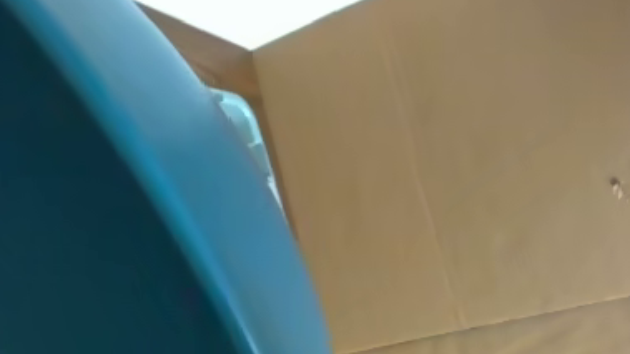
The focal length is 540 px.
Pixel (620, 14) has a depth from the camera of 53.1 cm.
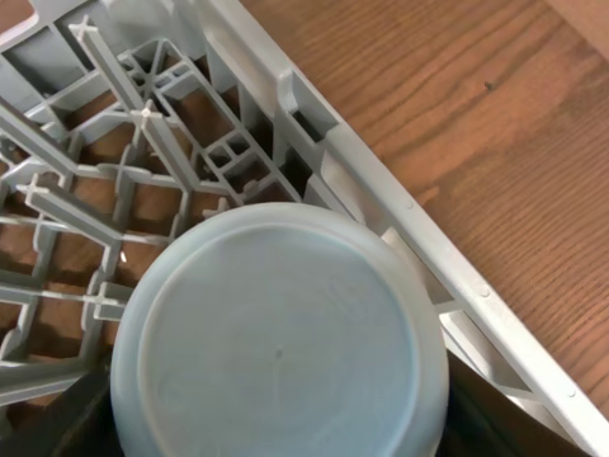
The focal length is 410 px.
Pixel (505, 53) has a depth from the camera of 28.9 cm.
